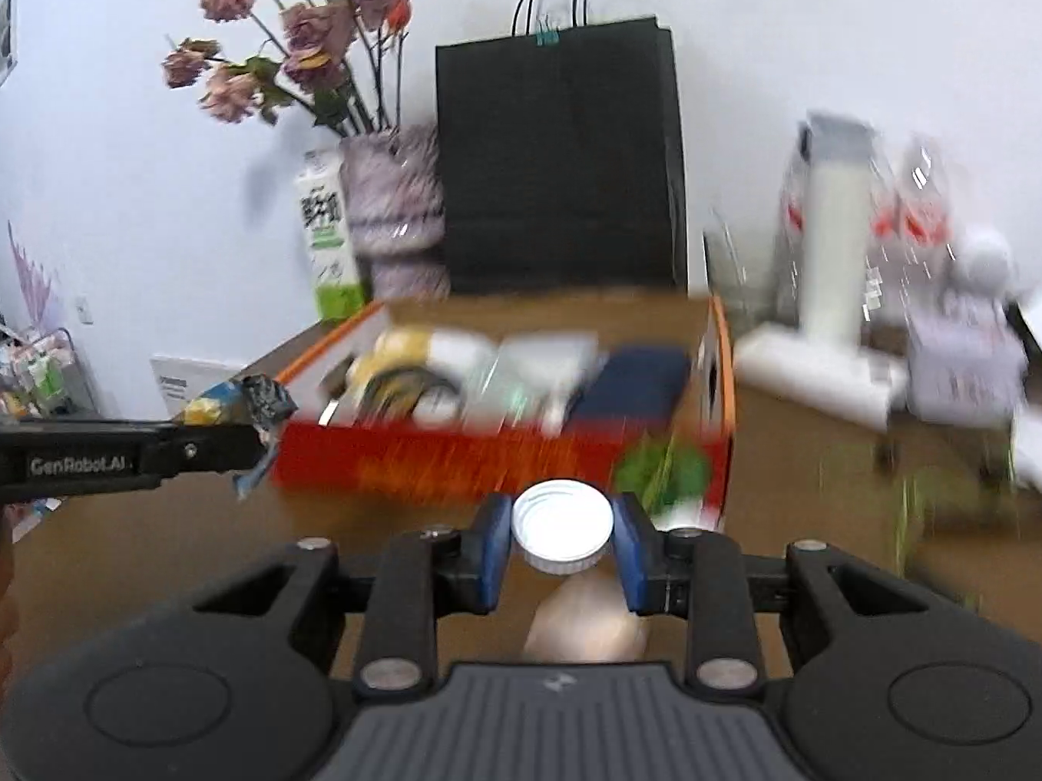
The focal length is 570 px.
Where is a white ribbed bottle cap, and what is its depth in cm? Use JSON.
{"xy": [563, 526], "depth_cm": 12.1}
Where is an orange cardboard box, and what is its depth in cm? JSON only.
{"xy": [484, 458], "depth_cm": 32.7}
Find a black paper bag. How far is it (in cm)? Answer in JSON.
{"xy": [561, 156], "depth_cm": 53.5}
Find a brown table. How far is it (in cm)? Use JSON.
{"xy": [792, 508], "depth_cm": 33.0}
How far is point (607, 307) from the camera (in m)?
0.504
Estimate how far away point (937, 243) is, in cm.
48.8
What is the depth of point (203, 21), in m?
0.703
